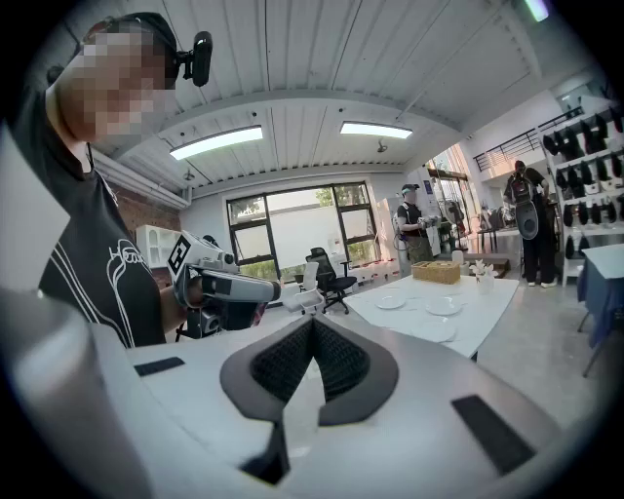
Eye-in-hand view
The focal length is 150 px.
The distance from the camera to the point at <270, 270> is 3.3 metres.
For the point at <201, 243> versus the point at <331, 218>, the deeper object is the point at <331, 218>.
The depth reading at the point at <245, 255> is 3.3 metres.
